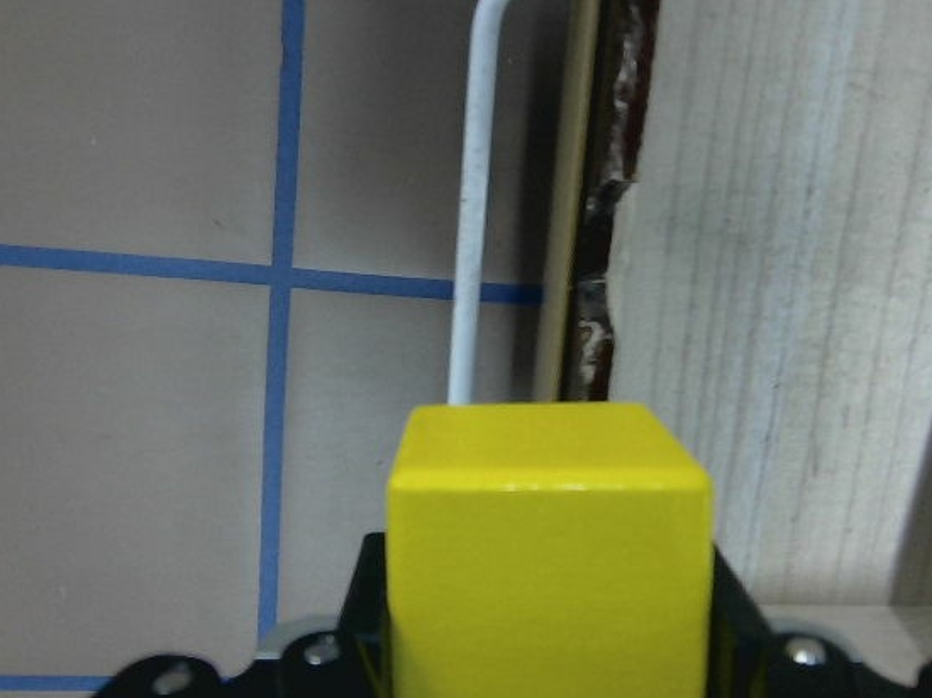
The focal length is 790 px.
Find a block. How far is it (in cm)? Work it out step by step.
Pixel: (551, 524)
Endpoints: (388, 565), (710, 565)
Apparent size = 710 - 388 = 322 px
Actual size ≈ 5.0 cm
Distance = focal length × actual size / apparent size = 790 × 5.0 / 322 = 12.3 cm
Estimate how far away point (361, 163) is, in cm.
39.0
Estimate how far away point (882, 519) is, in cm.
32.7
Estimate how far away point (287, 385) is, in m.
0.419
